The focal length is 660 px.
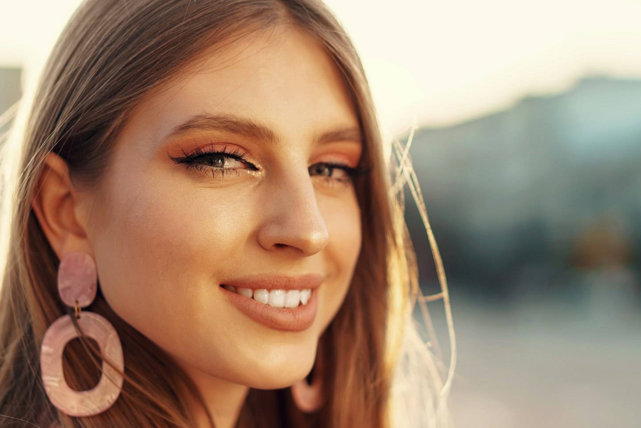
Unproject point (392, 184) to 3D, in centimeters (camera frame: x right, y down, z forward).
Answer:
(25, -10, 225)

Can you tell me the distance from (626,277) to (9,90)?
1961 centimetres

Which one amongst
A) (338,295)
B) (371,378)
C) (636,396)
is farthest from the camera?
(636,396)

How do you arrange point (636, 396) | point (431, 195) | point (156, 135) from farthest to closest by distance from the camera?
1. point (431, 195)
2. point (636, 396)
3. point (156, 135)

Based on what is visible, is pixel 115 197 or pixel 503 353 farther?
pixel 503 353

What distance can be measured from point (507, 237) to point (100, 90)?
880 inches

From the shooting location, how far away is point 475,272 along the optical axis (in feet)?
75.2

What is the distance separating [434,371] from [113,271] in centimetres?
121

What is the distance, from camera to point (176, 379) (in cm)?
174

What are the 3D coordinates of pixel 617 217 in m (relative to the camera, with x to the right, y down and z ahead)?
(9.06, 0.11, 20.21)

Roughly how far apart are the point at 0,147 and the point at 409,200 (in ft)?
34.9

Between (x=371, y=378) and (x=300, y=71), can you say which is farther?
(x=371, y=378)

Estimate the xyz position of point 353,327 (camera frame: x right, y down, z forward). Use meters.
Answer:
(0.11, 0.39, 2.24)

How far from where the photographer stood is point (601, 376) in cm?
1077

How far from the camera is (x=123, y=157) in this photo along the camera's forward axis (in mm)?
1559

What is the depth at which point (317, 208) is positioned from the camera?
1.57 meters

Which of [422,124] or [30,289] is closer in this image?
[30,289]

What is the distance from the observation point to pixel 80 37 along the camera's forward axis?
1720 millimetres

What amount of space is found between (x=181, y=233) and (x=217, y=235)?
0.26ft

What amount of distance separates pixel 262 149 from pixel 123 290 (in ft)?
1.52

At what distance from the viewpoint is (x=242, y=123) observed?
154 centimetres

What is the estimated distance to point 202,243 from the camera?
1478 millimetres

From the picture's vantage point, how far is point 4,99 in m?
20.7
